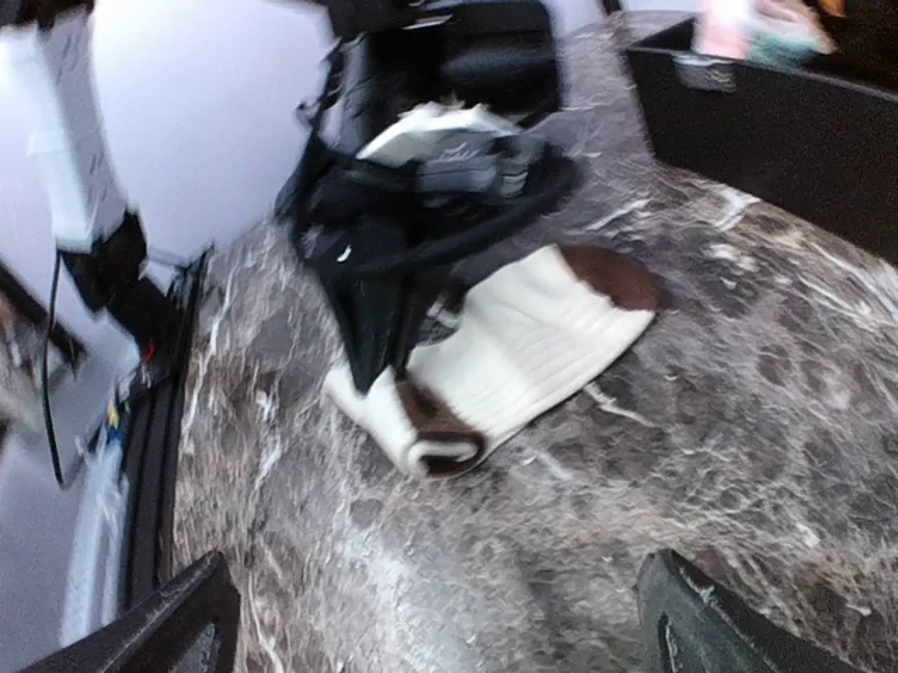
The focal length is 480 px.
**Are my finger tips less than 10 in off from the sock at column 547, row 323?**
Yes

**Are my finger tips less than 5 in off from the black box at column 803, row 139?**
No

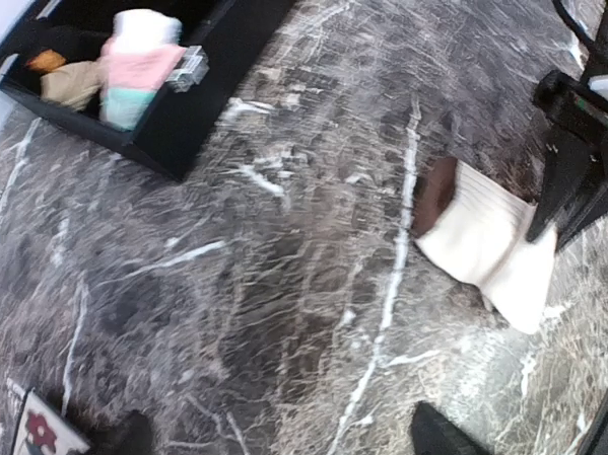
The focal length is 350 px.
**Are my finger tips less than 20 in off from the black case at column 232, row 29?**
Yes

